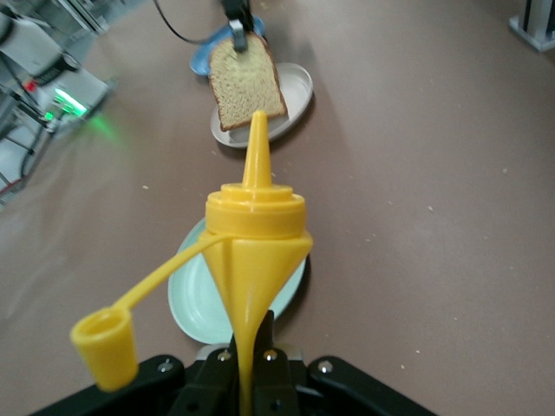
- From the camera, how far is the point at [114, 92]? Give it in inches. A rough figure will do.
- approx. 39 in
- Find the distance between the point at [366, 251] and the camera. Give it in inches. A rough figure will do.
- approx. 15 in
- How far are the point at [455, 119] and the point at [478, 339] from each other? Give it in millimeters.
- approx. 274 mm
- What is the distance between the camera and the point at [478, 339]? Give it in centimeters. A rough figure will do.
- approx. 29 cm
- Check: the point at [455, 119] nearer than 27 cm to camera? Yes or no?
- no
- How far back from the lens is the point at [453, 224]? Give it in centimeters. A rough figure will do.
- approx. 36 cm
